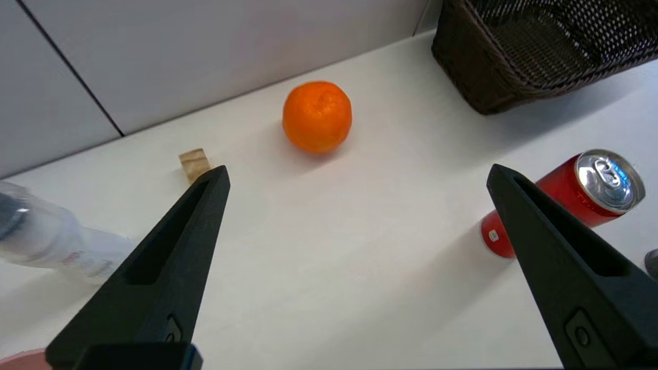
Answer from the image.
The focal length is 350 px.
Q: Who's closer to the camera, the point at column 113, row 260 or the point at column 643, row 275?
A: Looks like the point at column 643, row 275.
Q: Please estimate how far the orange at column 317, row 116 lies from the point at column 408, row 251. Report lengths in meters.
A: Somewhere around 0.171 m.
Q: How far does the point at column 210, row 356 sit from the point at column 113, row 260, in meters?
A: 0.118 m or so.
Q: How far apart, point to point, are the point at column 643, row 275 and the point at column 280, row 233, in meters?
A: Looks like 0.312 m.
